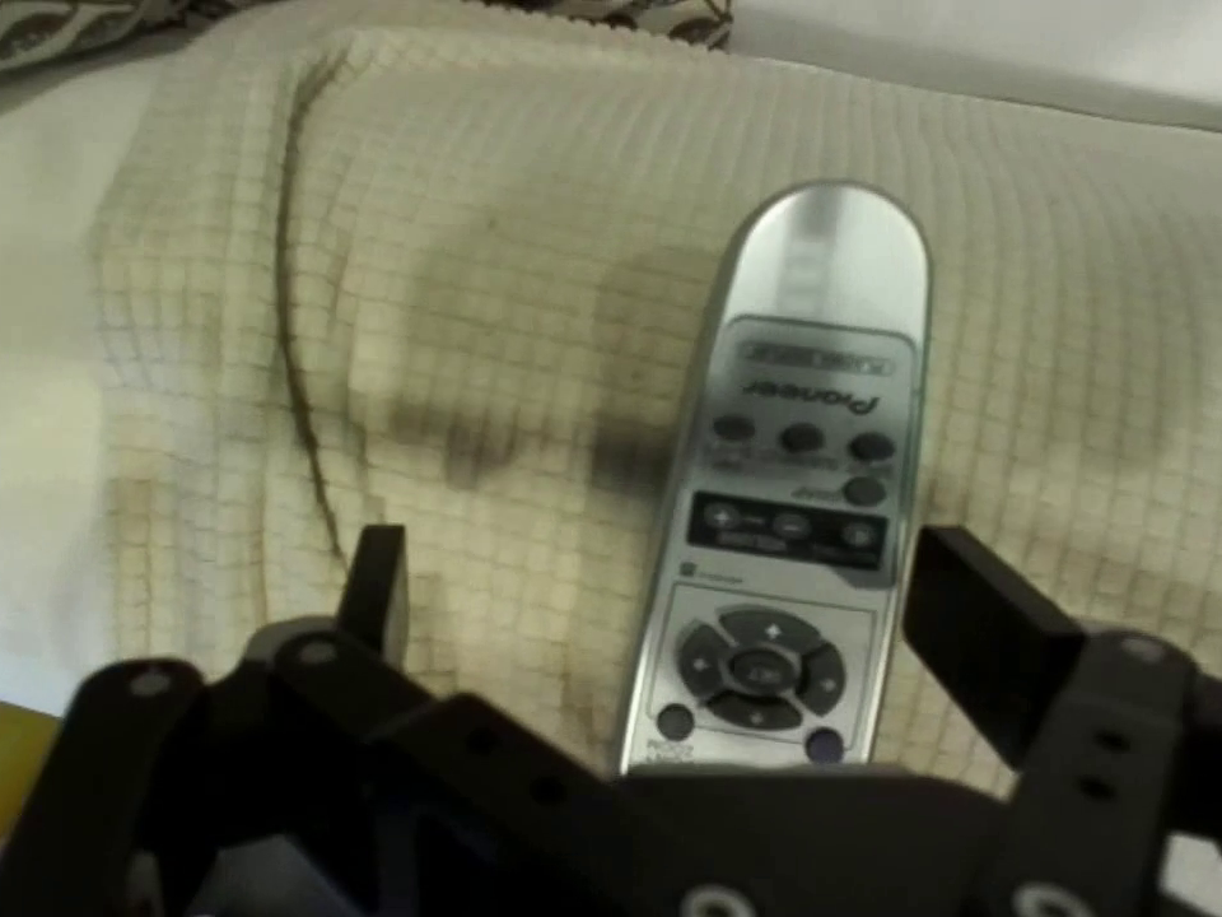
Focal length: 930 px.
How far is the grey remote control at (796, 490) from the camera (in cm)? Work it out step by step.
Physical size ≈ 4.3 cm
Endpoints: (673, 466), (913, 513)
Size in pixels = √((913 − 673)² + (513 − 466)²) = 245 px
Depth = focal length × physical size / size in pixels = 930 × 4.3 / 245 = 16.3 cm
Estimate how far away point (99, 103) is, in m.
0.224
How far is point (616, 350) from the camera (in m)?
0.195
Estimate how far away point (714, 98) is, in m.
0.253
